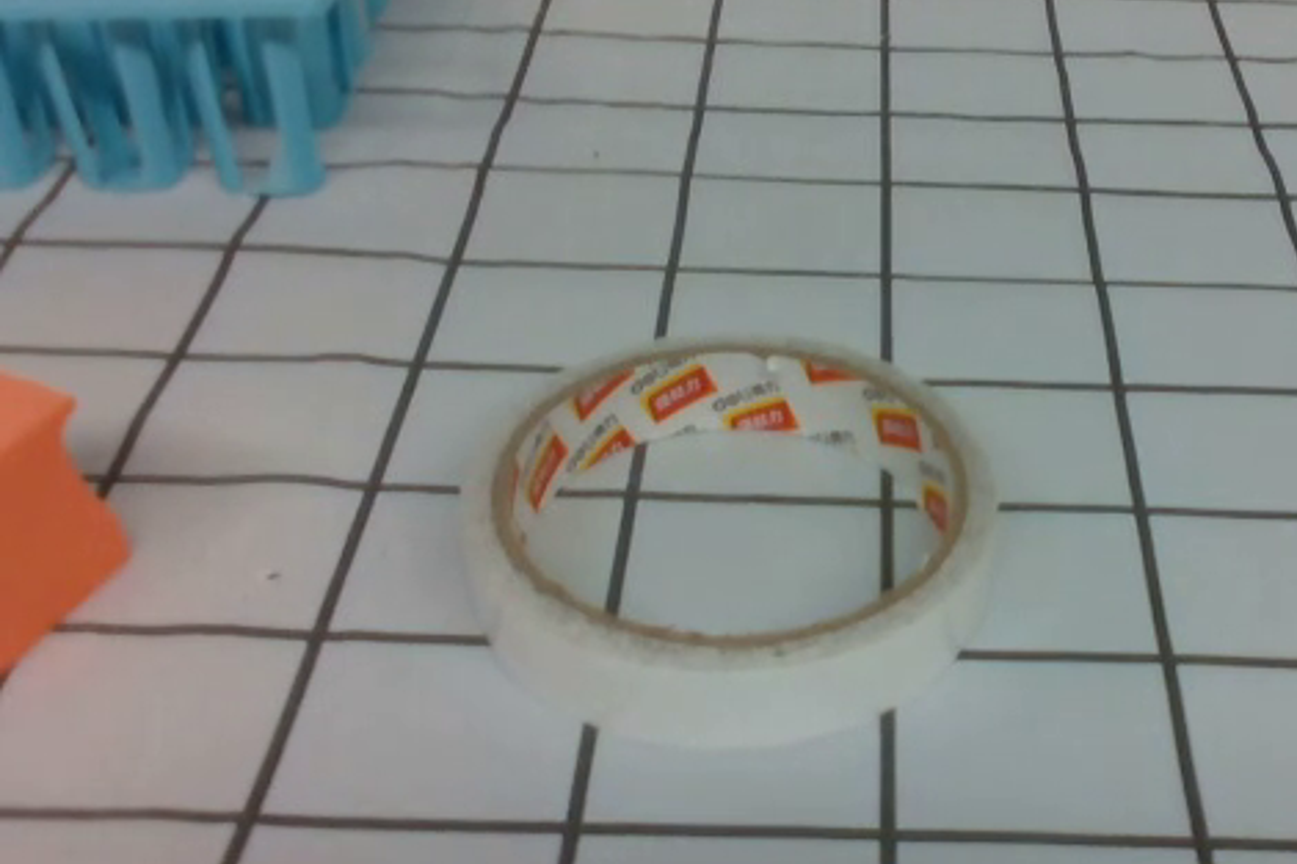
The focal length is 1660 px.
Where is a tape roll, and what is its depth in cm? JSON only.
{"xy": [647, 680], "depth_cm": 28.1}
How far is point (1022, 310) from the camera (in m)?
0.393
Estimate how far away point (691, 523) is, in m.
0.332
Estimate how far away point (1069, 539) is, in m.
0.334
